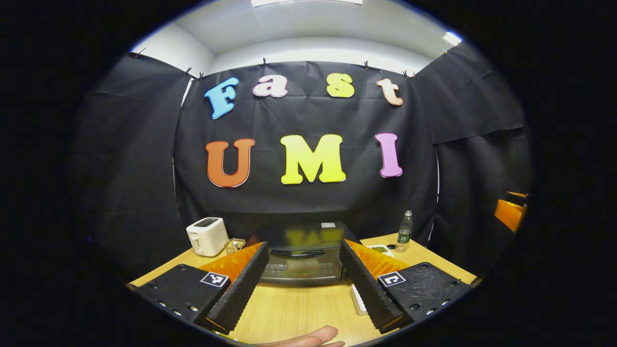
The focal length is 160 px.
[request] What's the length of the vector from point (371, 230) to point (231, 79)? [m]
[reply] ~1.45 m
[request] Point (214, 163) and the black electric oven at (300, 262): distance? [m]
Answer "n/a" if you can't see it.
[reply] Around 0.74 m.
